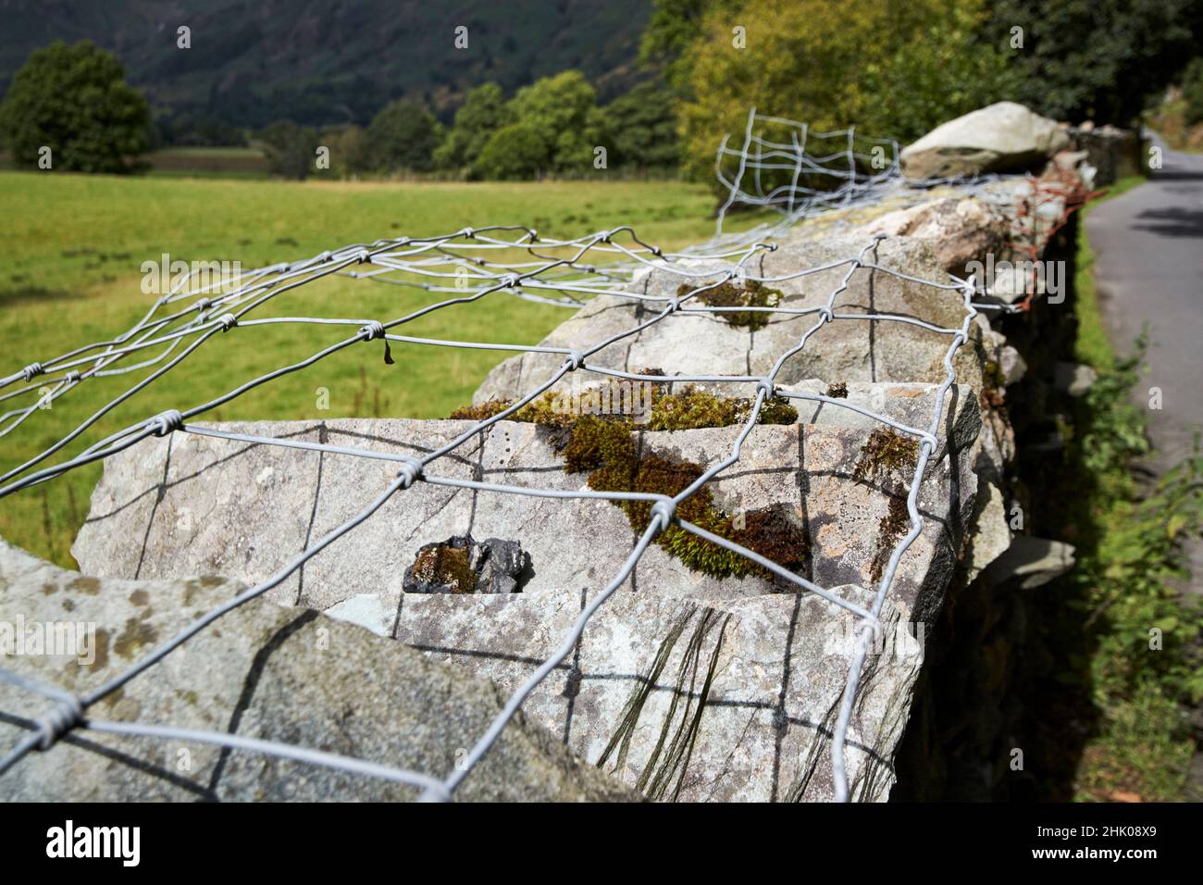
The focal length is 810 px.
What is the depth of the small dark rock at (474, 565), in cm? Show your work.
Edges: (406, 569), (532, 569)
True size ≈ 33.5 cm
Apparent size = 532 - 406 = 126 px
Depth = focal length * true size / apparent size = 810 * 33.5 / 126 = 215.4 cm
